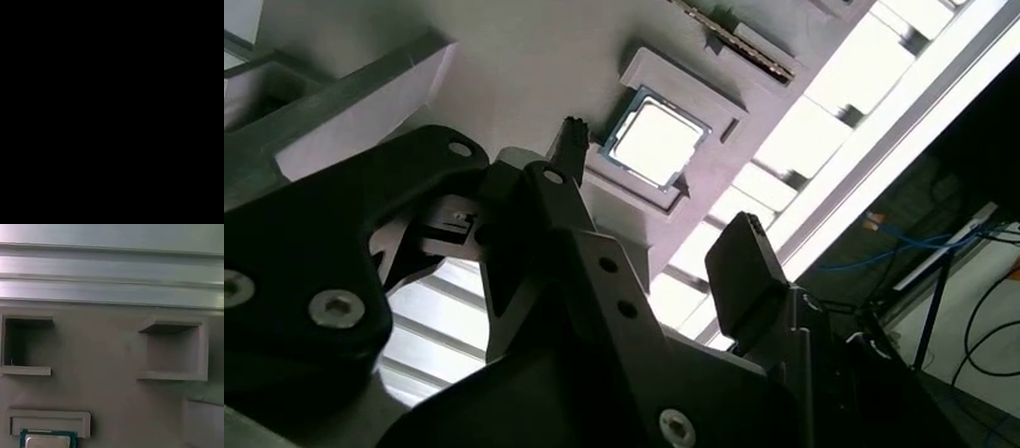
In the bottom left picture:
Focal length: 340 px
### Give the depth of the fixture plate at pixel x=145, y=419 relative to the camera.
24.3 centimeters.

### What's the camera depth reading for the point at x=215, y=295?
27.0 centimeters.

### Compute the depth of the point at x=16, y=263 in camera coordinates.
24.5 centimeters.

